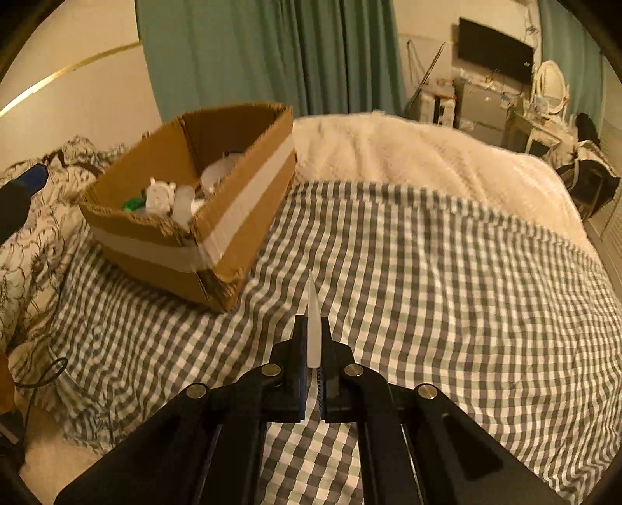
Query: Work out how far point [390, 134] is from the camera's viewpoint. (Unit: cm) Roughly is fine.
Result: About 40 centimetres.
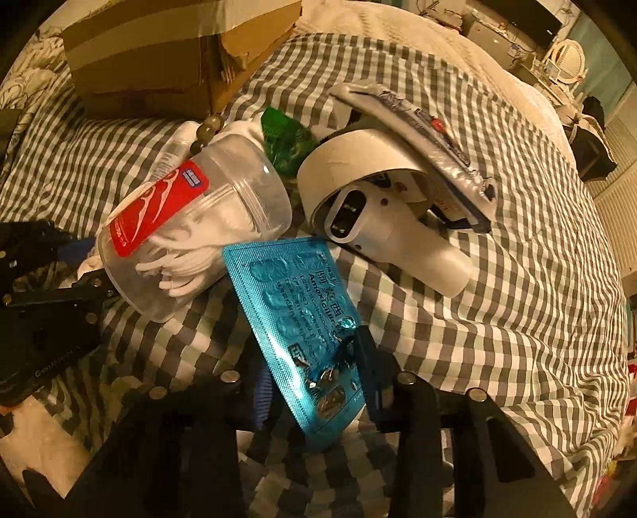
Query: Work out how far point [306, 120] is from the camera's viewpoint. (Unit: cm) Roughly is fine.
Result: About 20 centimetres.
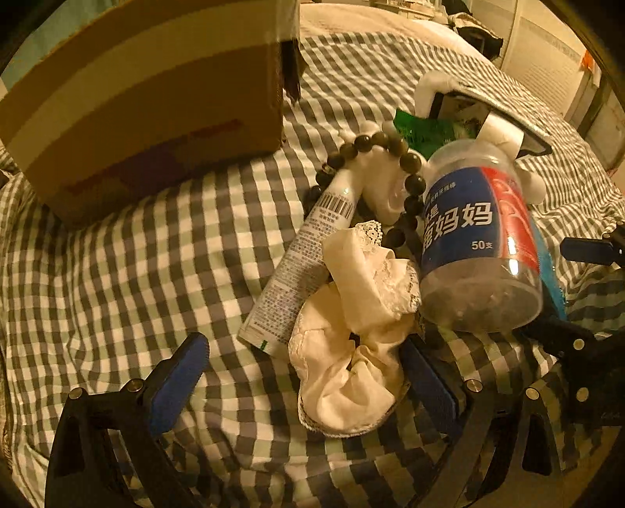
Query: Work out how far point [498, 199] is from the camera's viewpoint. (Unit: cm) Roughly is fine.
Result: About 7 centimetres.
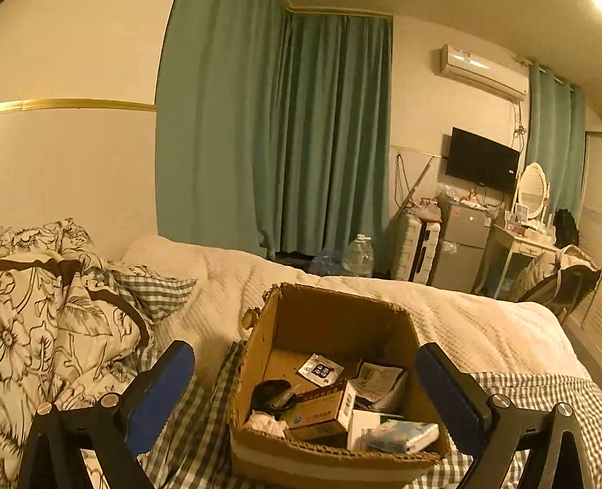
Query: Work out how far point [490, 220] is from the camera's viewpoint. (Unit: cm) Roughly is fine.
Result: About 176 centimetres.
